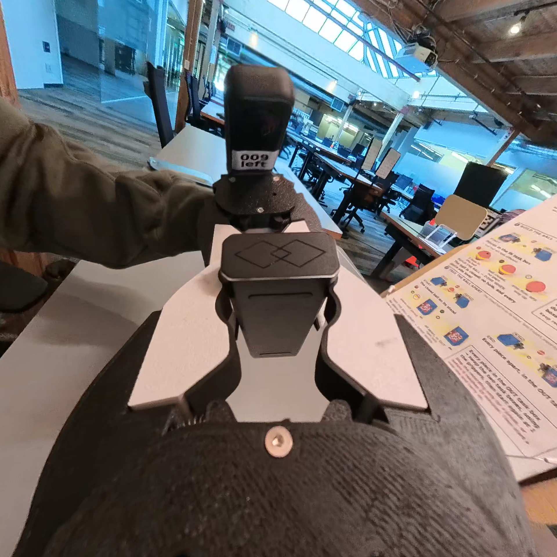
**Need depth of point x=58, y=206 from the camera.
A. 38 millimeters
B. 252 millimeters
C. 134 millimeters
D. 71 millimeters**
B.

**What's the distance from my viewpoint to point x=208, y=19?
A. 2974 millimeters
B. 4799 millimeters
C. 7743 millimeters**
B.

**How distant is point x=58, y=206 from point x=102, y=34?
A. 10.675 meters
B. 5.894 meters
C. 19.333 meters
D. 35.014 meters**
B.

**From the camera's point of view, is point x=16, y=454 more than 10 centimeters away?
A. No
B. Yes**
B.

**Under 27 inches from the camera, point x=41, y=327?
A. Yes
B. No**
A.

